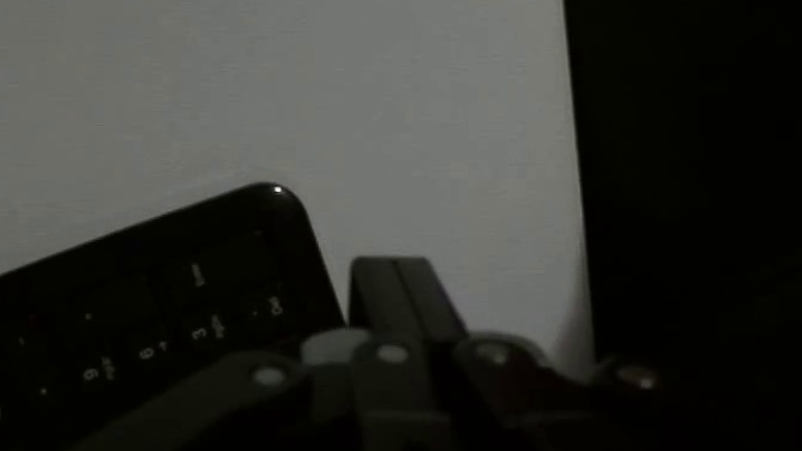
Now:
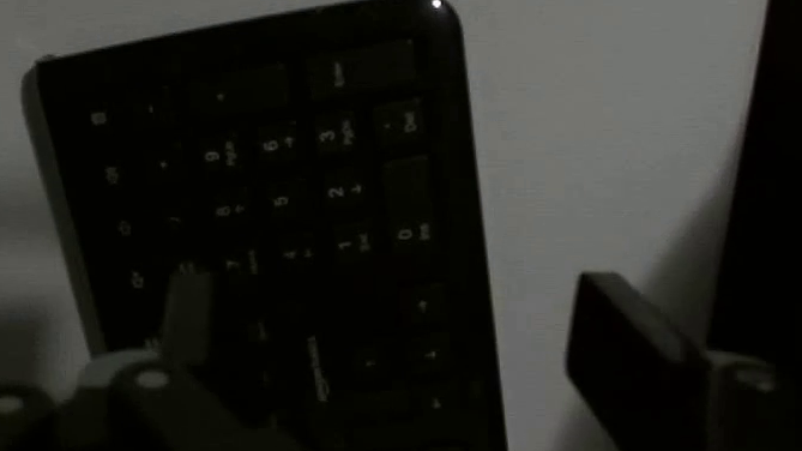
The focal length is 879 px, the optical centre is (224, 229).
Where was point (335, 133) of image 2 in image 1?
[206, 330]
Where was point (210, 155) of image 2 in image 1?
[86, 370]
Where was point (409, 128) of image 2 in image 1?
[276, 312]
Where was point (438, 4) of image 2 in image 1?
[278, 190]
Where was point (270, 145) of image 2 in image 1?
[146, 353]
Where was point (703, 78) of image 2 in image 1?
[537, 214]
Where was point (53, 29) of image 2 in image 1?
out of view
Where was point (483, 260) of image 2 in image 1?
hidden
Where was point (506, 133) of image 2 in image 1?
hidden
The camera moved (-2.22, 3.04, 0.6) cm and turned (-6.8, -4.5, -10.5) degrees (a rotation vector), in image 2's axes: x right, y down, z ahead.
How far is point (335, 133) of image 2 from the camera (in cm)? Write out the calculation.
In image 1: (206, 330)
Lens distortion: small
With the camera's turn undone = (206, 330) rotated by (6.8, 4.5, 10.5) degrees = (266, 227)
Shift in y = 227 - 133 = 94 px
Pixels from centre = 227 - 229 = -2 px
Depth = (focal length * move down - pixels from centre * move ahead) / shift = (879 * 3.04 - (-2) * 0.6) / 94 = (2672.16 - (-1.2)) / 94 = 2673.36 / 94 = 28.4 cm
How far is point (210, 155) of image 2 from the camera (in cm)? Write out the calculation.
In image 1: (86, 370)
Lens distortion: small
With the camera's turn undone = (86, 370) rotated by (6.8, 4.5, 10.5) degrees = (143, 244)
Shift in y = 244 - 155 = 89 px
Pixels from centre = 244 - 229 = 15 px
Depth = (focal length * move down - pixels from centre * move ahead) / shift = (879 * 3.04 - 15 * 0.6) / 89 = (2672.16 - 9) / 89 = 2663.16 / 89 = 29.9 cm
